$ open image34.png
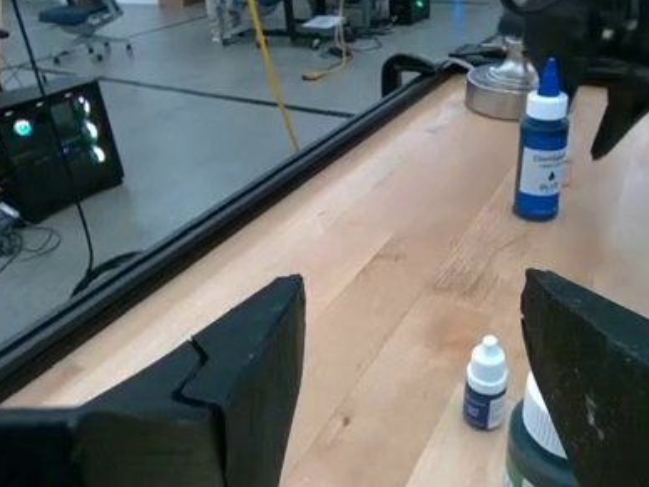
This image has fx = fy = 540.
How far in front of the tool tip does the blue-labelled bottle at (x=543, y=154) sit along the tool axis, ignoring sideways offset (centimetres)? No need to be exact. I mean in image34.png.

28 cm

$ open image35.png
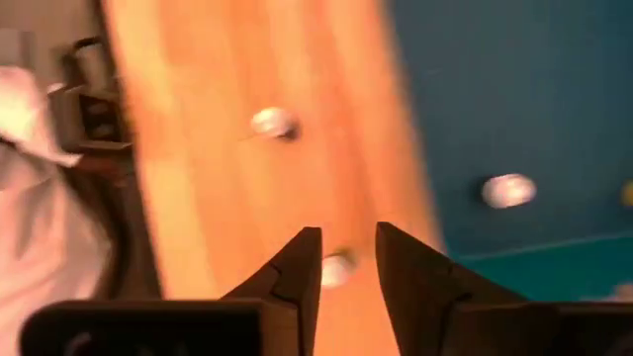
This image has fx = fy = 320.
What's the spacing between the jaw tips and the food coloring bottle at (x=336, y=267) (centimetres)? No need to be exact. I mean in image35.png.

12 cm

